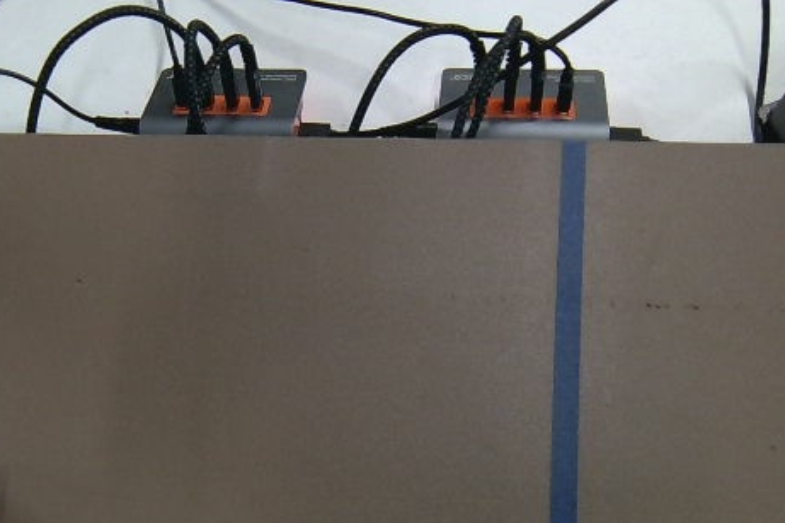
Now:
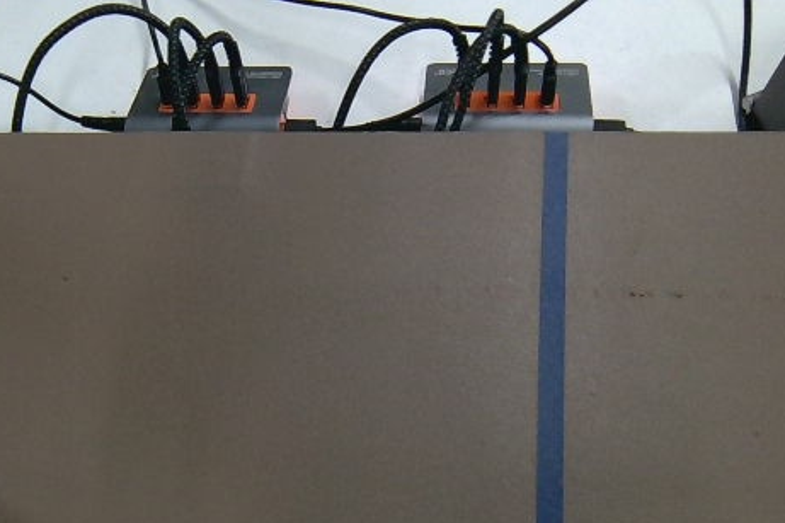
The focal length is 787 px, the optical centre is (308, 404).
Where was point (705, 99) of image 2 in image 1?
[721, 108]
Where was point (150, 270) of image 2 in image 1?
[164, 273]
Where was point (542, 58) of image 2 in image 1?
[559, 65]
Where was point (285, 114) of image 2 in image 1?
[299, 118]
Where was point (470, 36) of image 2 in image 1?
[488, 42]
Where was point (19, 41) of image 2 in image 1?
[34, 41]
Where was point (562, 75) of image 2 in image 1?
[579, 82]
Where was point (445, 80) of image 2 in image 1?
[461, 86]
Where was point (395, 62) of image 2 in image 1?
[412, 66]
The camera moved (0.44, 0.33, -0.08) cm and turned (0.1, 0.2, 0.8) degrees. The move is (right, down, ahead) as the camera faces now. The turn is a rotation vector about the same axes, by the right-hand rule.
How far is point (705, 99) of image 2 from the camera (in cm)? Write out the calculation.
Same point in image 1: (721, 108)
Lens distortion: small
Corrected for the turn = (721, 108) rotated by (-0.1, -0.2, -0.8) degrees = (713, 104)
Parallax in x = 713 - 705 = 8 px, too small to triangulate
Depth by eye ≈ 46.3 cm
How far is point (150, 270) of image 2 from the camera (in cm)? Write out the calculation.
Same point in image 1: (164, 273)
Lens distortion: small
Corrected for the turn = (164, 273) rotated by (-0.1, -0.2, -0.8) degrees = (159, 276)
Parallax in x = 159 - 150 = 9 px, too small to triangulate
Depth by eye ≈ 35.4 cm
